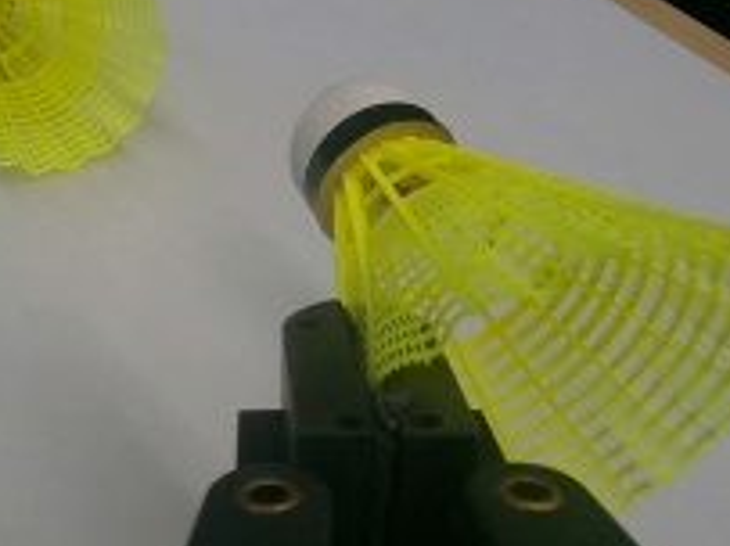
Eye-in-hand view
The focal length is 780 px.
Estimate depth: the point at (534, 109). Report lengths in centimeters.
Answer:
Around 33 cm.
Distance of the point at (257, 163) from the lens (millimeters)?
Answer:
Looks like 253 mm.
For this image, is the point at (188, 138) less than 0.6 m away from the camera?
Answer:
Yes
